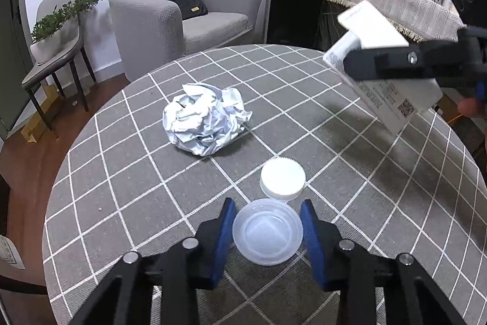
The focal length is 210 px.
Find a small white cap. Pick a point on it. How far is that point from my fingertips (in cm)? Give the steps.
Where the fingertips would meet: at (267, 206), depth: about 13.1 cm
Small white cap: at (283, 175), depth: about 13.7 cm
Ahead = object depth - fingertip depth = 13.7 - 13.1 = 0.6 cm
Right of the fingertips: about 1.1 cm
Down from the fingertips: about -1.9 cm
Distance = sqrt(ahead^2 + right^2 + down^2) = sqrt(0.6^2 + 1.1^2 + (-1.9)^2) = 2.3 cm
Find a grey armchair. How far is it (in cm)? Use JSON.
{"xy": [153, 36], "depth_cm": 58.7}
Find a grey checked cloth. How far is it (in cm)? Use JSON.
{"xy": [413, 192], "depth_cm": 14.6}
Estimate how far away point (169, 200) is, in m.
0.13
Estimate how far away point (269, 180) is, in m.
0.13
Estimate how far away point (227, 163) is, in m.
0.15
